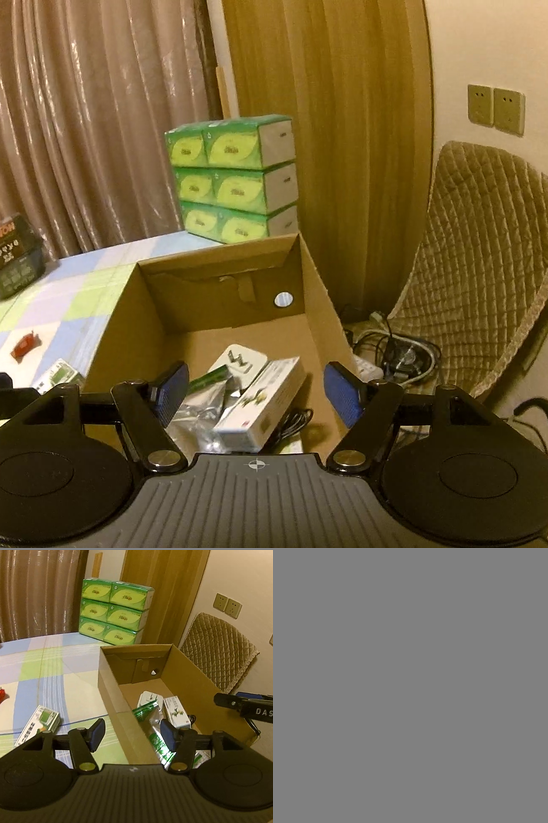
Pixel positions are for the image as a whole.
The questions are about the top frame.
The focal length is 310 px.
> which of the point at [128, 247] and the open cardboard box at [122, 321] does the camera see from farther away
point at [128, 247]
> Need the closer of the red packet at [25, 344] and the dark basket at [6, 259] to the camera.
red packet
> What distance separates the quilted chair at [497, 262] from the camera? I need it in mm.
502
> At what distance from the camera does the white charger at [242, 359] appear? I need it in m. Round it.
0.35
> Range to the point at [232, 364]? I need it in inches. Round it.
13
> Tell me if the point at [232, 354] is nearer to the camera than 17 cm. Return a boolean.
False
